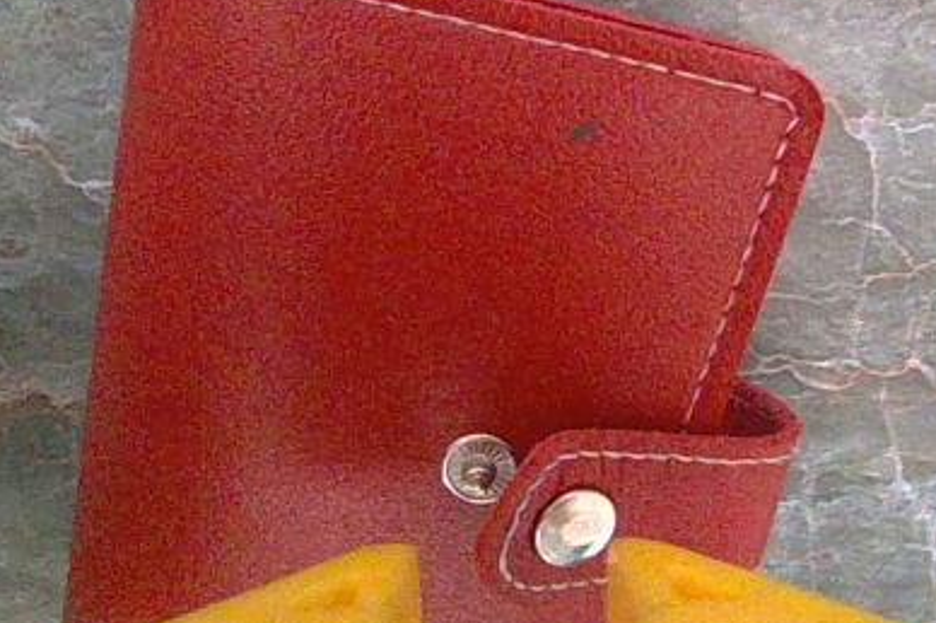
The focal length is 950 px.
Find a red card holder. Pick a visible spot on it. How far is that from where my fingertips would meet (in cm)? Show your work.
Where the fingertips would meet: at (510, 581), depth ≈ 9.3 cm
Red card holder: at (430, 208), depth ≈ 10.0 cm
Forward = object depth - fingertip depth = 10.0 - 9.3 = 0.7 cm
Right of the fingertips ≈ -0.8 cm
Down from the fingertips ≈ -3.7 cm
Total distance = √(forward² + right² + down²) = √(0.7² + (-0.8)² + (-3.7)²) = 3.8 cm
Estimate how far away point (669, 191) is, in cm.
10.1
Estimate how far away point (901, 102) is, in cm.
11.4
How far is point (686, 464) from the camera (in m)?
0.106
